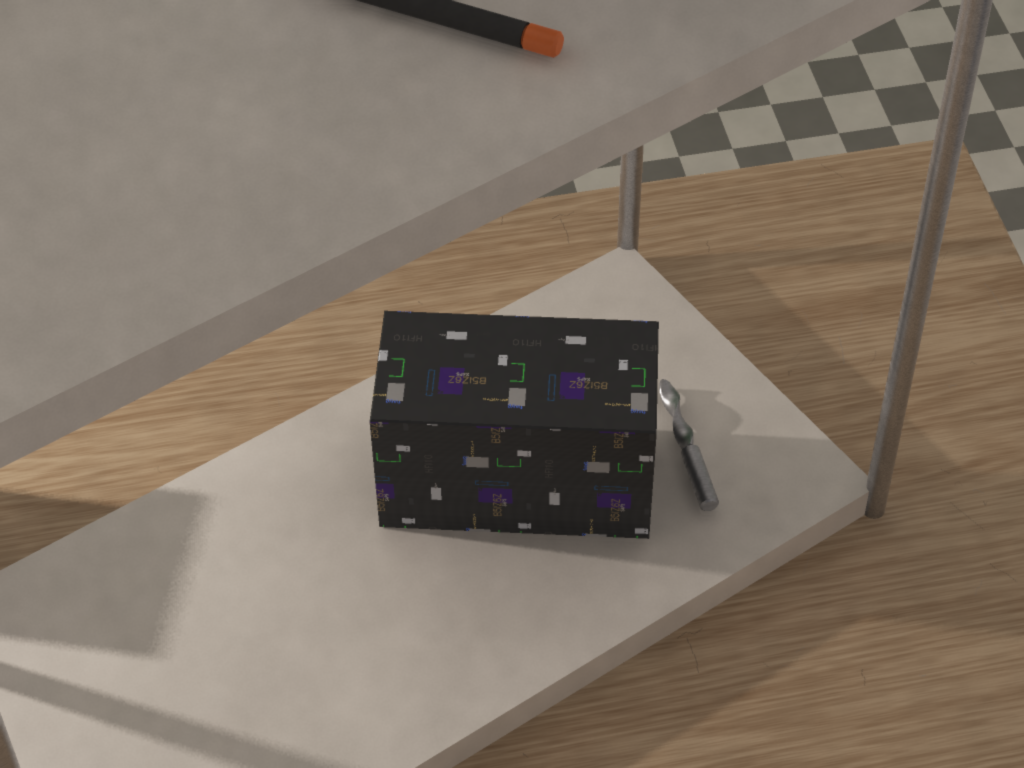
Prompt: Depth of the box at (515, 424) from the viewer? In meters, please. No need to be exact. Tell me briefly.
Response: 0.89 meters, roughly.

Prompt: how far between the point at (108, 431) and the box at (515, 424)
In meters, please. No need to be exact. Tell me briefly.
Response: Just about 0.23 meters.

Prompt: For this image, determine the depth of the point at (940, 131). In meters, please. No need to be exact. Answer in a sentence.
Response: That's 0.79 meters.

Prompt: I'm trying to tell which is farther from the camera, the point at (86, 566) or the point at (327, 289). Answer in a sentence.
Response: That's the point at (86, 566).

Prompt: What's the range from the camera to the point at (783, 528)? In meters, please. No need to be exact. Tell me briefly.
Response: Maybe 0.95 meters.

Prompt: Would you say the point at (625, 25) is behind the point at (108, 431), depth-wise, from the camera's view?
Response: no

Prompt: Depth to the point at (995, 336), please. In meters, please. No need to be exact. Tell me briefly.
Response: Depth: 1.04 meters.

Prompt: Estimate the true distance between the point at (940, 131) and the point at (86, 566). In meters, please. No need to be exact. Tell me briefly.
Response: Looks like 0.42 meters.

